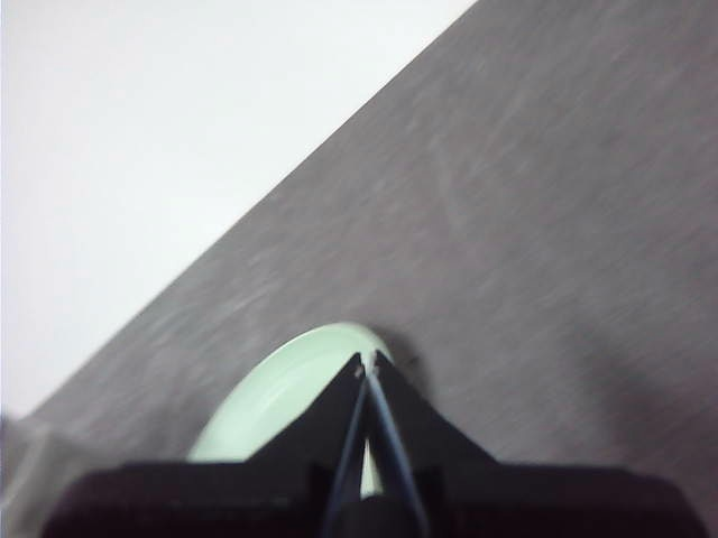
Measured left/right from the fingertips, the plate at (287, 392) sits 0.06 meters to the left.
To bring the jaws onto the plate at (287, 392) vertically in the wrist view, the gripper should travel 0.15 meters down.
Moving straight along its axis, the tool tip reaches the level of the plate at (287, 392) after 0.20 meters.
